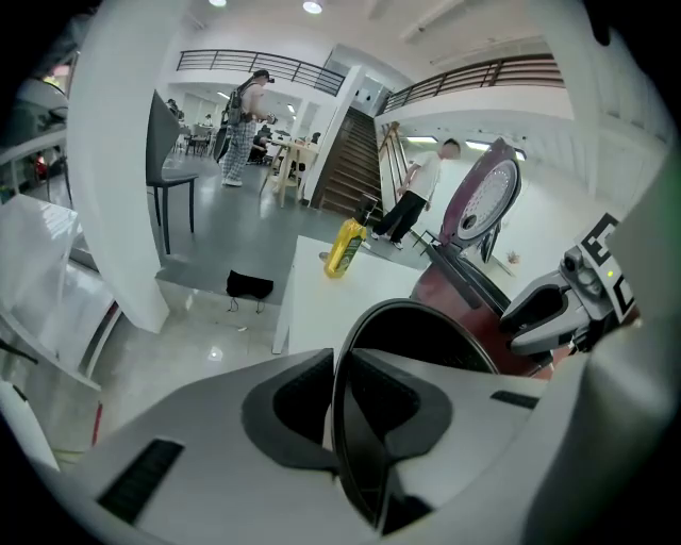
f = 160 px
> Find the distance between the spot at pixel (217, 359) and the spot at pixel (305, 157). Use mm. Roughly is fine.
approximately 2432 millimetres
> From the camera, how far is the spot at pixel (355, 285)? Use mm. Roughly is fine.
approximately 417 millimetres
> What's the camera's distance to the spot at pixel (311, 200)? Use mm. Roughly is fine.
approximately 2186 millimetres
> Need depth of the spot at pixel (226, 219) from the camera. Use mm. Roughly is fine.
approximately 1241 millimetres
